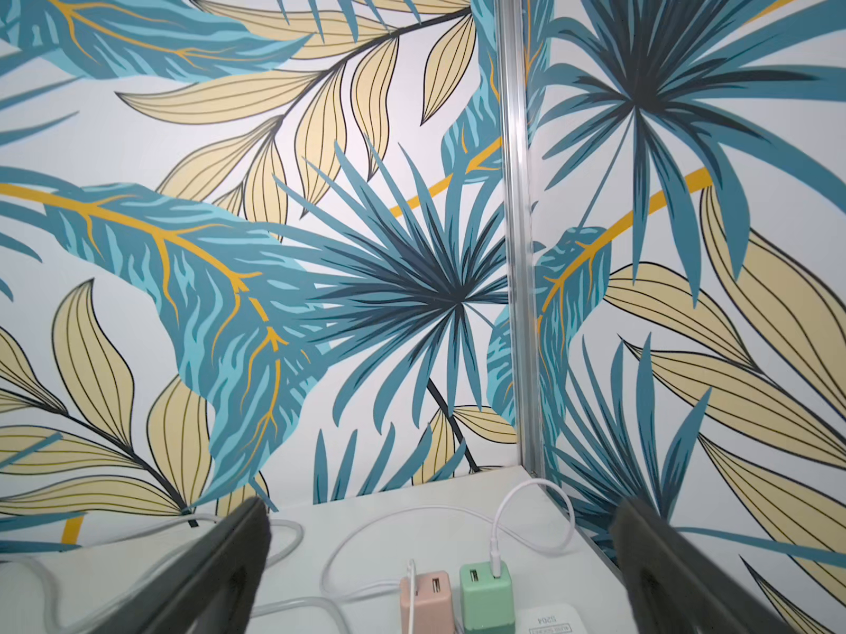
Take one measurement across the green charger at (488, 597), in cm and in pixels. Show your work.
Real size ≈ 4.1 cm
Edge pixels: (461, 599), (513, 597)
Size in the image = √((513 - 461)² + (599 - 597)²) = 52 px
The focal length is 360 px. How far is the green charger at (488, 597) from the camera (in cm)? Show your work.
Depth = focal length × real size / size in the image = 360 × 4.1 / 52 = 28.4 cm
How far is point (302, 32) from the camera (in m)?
0.53
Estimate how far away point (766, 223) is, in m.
0.25
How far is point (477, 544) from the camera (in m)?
0.43
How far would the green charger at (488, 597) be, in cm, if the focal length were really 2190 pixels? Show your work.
Depth = focal length × real size / size in the image = 2190 × 4.1 / 52 = 172.7 cm
